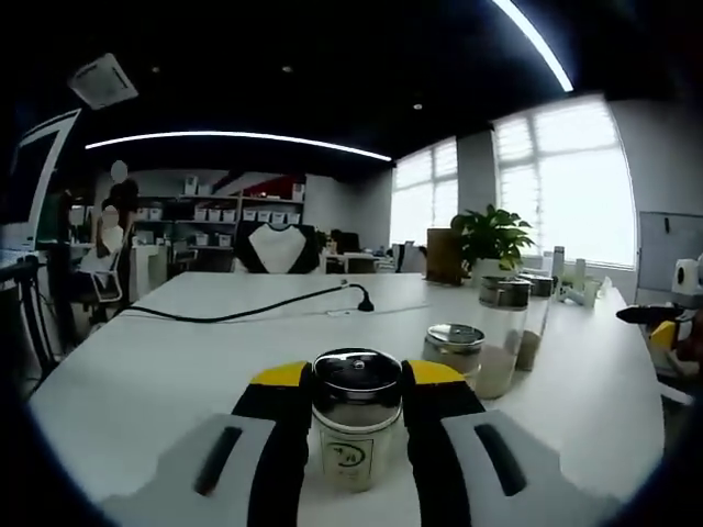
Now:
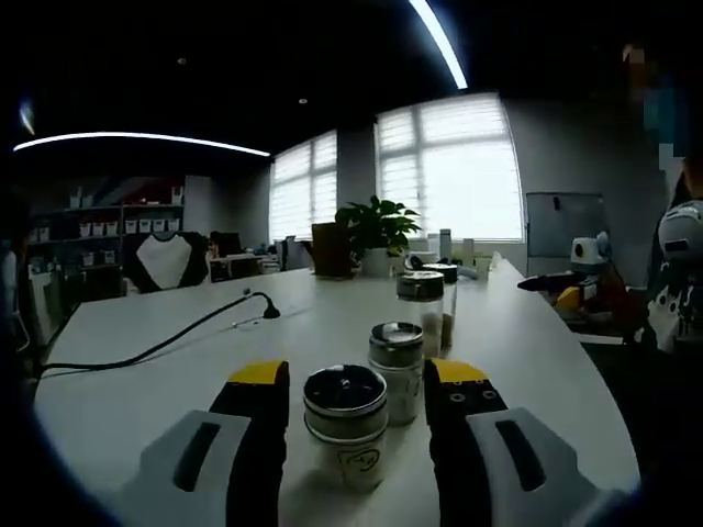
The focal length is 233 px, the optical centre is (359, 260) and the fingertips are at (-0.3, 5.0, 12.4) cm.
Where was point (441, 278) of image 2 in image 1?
[526, 286]
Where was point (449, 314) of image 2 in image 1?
[536, 334]
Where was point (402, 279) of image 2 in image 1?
[486, 282]
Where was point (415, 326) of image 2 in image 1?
[475, 330]
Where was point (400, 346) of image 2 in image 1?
[454, 349]
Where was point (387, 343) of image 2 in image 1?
[440, 343]
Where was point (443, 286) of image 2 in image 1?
[528, 295]
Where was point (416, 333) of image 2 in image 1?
[476, 338]
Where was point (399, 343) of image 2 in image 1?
[453, 345]
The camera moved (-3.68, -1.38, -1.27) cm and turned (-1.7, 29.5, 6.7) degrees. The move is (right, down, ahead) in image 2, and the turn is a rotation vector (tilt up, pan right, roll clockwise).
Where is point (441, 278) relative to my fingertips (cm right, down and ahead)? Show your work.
Same point in image 1: (526, 286)
Lens distortion: too large to triangulate
Depth by eye ~ 24.0 cm
Right of the camera ~ 8.8 cm
Down from the camera ~ 1.9 cm
Offset = (right, down, depth) - fingertips = (8.8, 1.9, 24.0) - (-0.3, 5.0, 12.4) = (9.1, -3.1, 11.6) cm
Between the fingers? no
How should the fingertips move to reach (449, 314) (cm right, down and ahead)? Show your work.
Same point in image 1: (536, 334)
Lens distortion: too large to triangulate
Depth by eye ~ 31.0 cm
Right of the camera ~ 12.9 cm
Down from the camera ~ 7.7 cm
Offset = (right, down, depth) - fingertips = (12.9, 7.7, 31.0) - (-0.3, 5.0, 12.4) = (13.2, 2.7, 18.6) cm
Between the fingers? no
